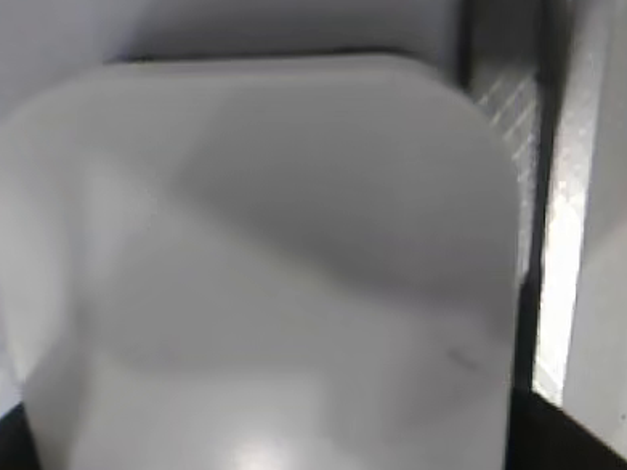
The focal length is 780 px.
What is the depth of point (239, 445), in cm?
10.3
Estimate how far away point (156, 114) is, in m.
0.087
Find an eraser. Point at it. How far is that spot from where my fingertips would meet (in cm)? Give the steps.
Where the fingertips would meet: pixel (276, 445), depth ≈ 12.1 cm
Eraser: pixel (266, 376), depth ≈ 9.8 cm
Ahead = object depth - fingertip depth = 9.8 - 12.1 = -2.3 cm
Right of the fingertips ≈ -0.1 cm
Down from the fingertips ≈ -1.4 cm
Total distance = sqrt(ahead^2 + right^2 + down^2) = sqrt((-2.3)^2 + (-0.1)^2 + (-1.4)^2) = 2.7 cm
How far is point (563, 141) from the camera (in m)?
0.113
